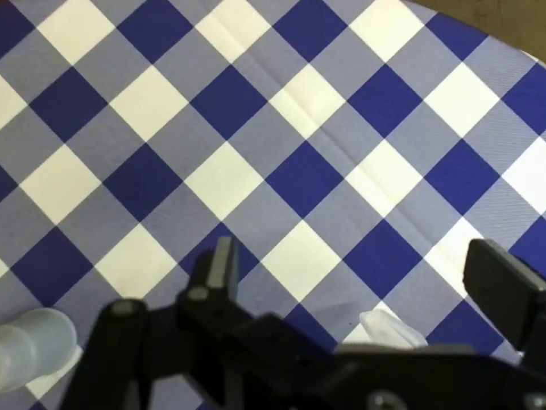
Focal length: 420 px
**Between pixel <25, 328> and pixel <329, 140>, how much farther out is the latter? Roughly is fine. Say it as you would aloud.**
Seven centimetres

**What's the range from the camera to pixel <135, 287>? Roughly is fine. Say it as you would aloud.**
Thirty centimetres

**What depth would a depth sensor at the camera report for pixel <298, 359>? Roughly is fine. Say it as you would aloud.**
Nine centimetres

